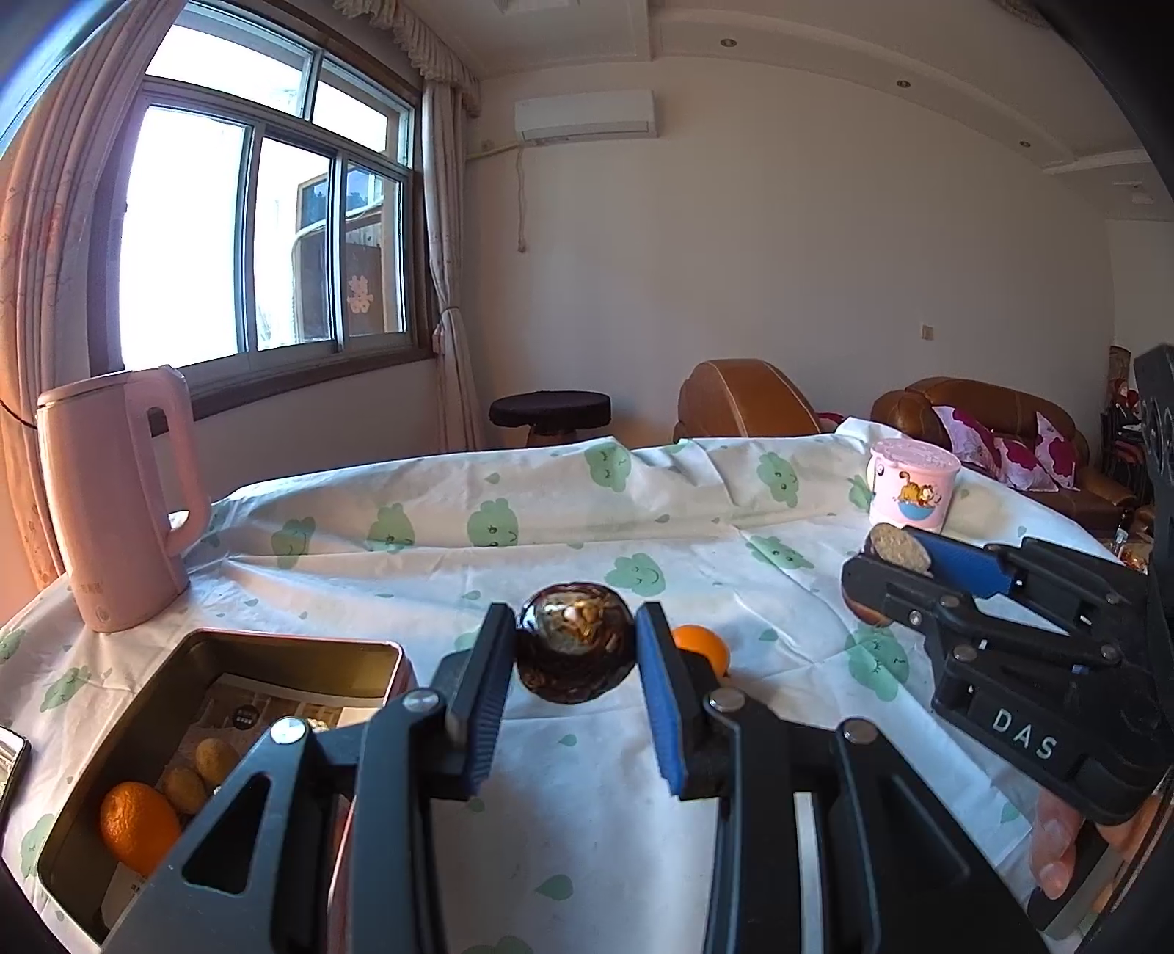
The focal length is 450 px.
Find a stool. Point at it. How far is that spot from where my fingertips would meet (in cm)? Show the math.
Where the fingertips would meet: at (573, 619), depth ~ 13.1 cm
Stool: at (556, 415), depth ~ 202.5 cm
Forward = object depth - fingertip depth = 202.5 - 13.1 = 189.4 cm
Right of the fingertips ~ -7.9 cm
Down from the fingertips ~ -43.0 cm
Straight-line distance = sqrt(forward**2 + right**2 + down**2) = sqrt(189.4**2 + (-7.9)**2 + (-43.0)**2) = 194.4 cm
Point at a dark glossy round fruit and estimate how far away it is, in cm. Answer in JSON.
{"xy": [577, 630], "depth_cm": 11.4}
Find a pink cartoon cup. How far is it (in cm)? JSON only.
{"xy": [910, 475], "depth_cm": 32.9}
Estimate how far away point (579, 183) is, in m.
2.06
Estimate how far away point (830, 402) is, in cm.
228.0
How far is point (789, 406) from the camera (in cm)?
124.9
